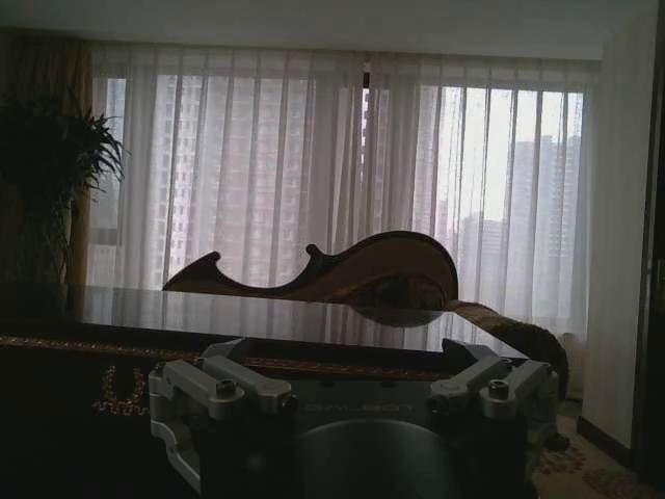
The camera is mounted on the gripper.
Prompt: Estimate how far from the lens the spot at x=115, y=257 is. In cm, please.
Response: 290cm.

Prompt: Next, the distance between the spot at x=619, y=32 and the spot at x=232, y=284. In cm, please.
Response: 248cm.

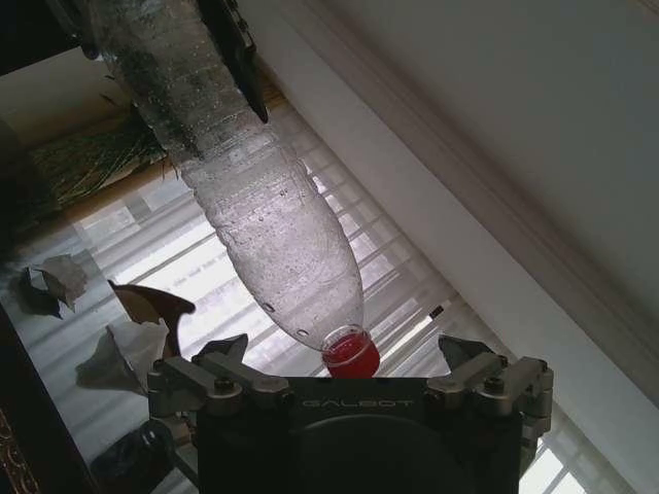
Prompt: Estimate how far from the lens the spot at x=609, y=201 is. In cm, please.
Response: 169cm.

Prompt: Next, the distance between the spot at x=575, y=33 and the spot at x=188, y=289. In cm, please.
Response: 234cm.

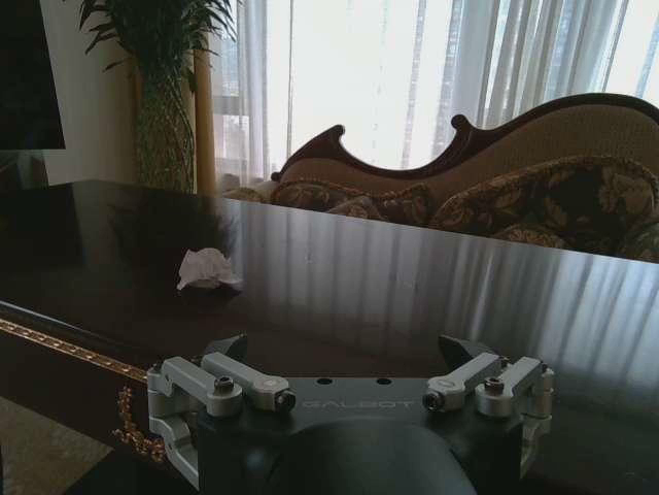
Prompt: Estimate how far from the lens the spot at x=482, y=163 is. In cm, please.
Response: 168cm.

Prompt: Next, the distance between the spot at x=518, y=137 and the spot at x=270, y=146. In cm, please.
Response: 159cm.

